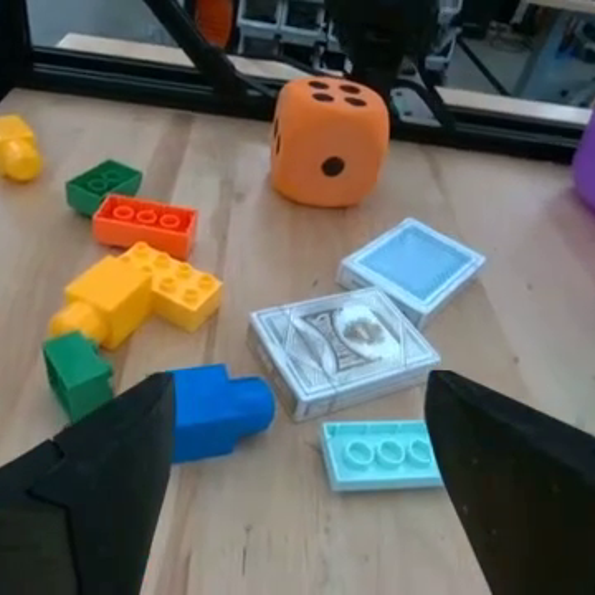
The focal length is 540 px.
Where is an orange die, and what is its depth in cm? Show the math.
Pixel: (331, 116)
Edge pixels: (330, 78), (330, 205)
Size in the image = 205 - 78 = 127 px
Actual size ~ 9.9 cm
Distance from the camera = focal length * actual size / size in the image = 540 * 9.9 / 127 = 42.1 cm
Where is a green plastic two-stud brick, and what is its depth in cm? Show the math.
Pixel: (109, 176)
Edge pixels: (68, 202), (135, 170)
Size in the image = sqrt((135 - 68)**2 + (202 - 170)**2) = 74 px
Actual size ~ 5.6 cm
Distance from the camera = focal length * actual size / size in the image = 540 * 5.6 / 74 = 40.9 cm
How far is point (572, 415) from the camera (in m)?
0.303
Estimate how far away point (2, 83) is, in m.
0.522
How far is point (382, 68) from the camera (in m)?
0.519
